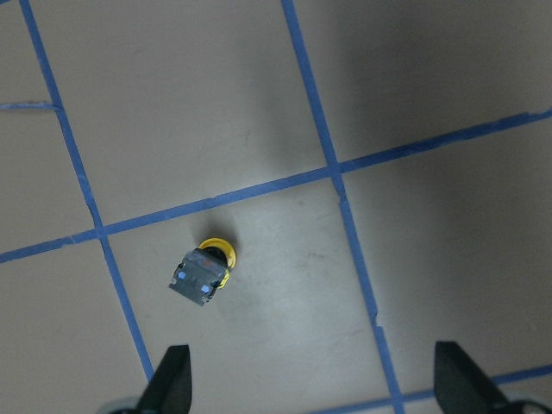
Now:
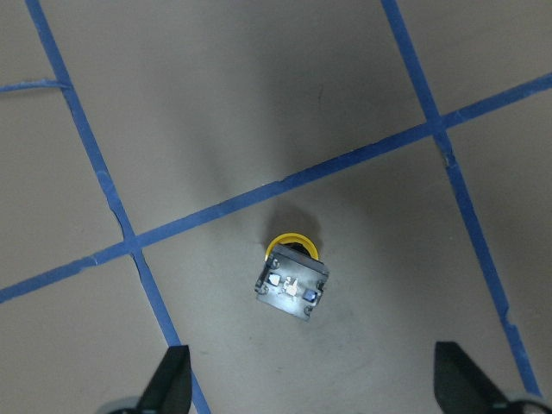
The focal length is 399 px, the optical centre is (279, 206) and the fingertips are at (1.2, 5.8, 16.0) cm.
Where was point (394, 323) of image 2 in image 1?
[289, 312]
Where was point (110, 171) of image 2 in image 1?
[88, 176]
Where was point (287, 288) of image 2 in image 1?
[190, 282]
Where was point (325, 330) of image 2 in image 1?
[237, 312]
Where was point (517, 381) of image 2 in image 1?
[379, 369]
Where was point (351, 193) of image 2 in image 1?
[265, 214]
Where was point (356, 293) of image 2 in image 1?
[262, 288]
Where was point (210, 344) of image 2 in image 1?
[152, 311]
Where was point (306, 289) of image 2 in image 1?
[203, 285]
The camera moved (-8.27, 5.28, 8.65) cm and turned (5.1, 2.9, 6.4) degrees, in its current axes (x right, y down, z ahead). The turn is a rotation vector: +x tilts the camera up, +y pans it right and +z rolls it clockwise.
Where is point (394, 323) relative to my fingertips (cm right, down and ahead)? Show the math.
Same point in image 1: (289, 312)
Lens distortion: small
Corrected for the turn = (289, 312) rotated by (-5.1, -2.9, -6.4) degrees = (283, 350)
Disparity in x = 283 - 394 = -111 px
Pixels from centre = 283 - 279 = 4 px
Depth = (focal length × move right - pixels from centre × move ahead) / disparity = (399 × (-8.27) - 4 × 8.65) / (-111) = (-3299.73 - 34.6) / (-111) = -3334.33 / (-111) = 30.0 cm
Right of the camera = (x - centre x) × depth / focal length = (394 - 279) × 30.0 / 399 = 8.6 cm
Down from the camera = (y - centre y) × depth / focal length = (323 - 206) × 30.0 / 399 = 8.8 cm
Offset = (right, down, depth) - fingertips = (8.6, 8.8, 30.0) - (1.2, 5.8, 16.0) = (7.4, 3.0, 14.0) cm
If I closed now, would that point be between the fingertips? no
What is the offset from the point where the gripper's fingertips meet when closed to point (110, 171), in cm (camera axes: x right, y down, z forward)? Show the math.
Same point in image 1: (88, 176)
Lens distortion: small
Corrected for the turn = (88, 176) rotated by (-5.1, -2.9, -6.4) degrees = (62, 234)
Disparity in y = 234 - 171 = 63 px
Pixels from centre = 234 - 206 = 28 px
Depth = (focal length × move down - pixels from centre × move ahead) / disparity = (399 × 5.28 - 28 × 8.65) / 63 = (2106.72 - 242.2) / 63 = 1864.52 / 63 = 29.6 cm
Right of the camera = (x - centre x) × depth / focal length = (110 - 279) × 29.6 / 399 = -12.5 cm
Down from the camera = (y - centre y) × depth / focal length = (171 - 206) × 29.6 / 399 = -2.6 cm
Offset = (right, down, depth) - fingertips = (-12.5, -2.6, 29.6) - (1.2, 5.8, 16.0) = (-13.7, -8.4, 13.6) cm
If I closed now, would that point be between the fingertips? no
